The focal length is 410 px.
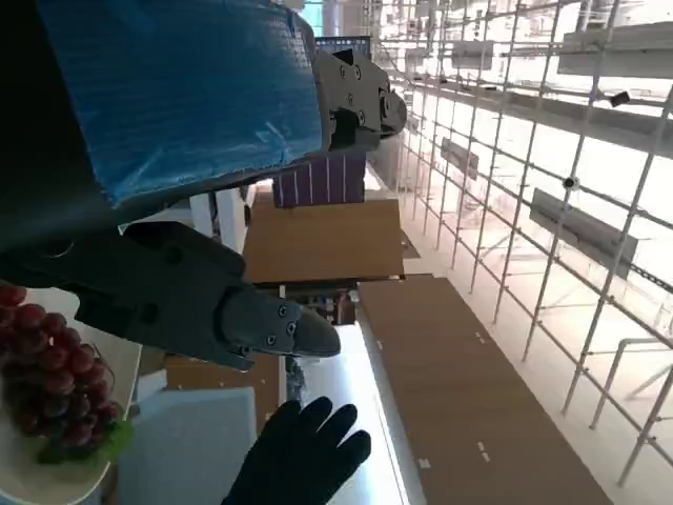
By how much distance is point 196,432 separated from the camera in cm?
106.0

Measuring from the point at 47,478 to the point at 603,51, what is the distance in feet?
11.882

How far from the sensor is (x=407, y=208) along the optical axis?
5481 mm

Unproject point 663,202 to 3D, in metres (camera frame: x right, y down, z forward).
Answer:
(2.001, -0.322, 2.490)

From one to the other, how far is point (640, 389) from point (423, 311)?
1530 millimetres

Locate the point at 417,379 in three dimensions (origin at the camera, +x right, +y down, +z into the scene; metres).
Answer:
(0.552, 0.825, 2.739)

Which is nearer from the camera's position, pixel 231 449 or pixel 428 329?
pixel 231 449

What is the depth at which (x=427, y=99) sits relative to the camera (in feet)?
16.977

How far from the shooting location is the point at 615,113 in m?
2.768

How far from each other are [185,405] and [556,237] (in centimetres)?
319.3

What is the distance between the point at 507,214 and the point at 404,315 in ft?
4.977

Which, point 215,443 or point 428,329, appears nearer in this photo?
point 215,443

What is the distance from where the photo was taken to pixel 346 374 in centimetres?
340.9

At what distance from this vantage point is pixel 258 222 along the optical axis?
15.100 ft

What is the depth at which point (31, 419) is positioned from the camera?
31.6 centimetres

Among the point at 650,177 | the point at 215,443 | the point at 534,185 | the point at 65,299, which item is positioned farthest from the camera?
the point at 534,185

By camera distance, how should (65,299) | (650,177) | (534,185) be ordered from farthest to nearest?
(534,185)
(650,177)
(65,299)

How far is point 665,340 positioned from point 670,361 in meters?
0.129

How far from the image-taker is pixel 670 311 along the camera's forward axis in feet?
8.147

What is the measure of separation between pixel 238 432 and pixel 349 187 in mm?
972

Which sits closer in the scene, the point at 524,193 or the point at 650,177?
the point at 650,177

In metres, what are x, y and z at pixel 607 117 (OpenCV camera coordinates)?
(1.887, -0.956, 2.829)

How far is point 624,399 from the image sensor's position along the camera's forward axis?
8.867ft
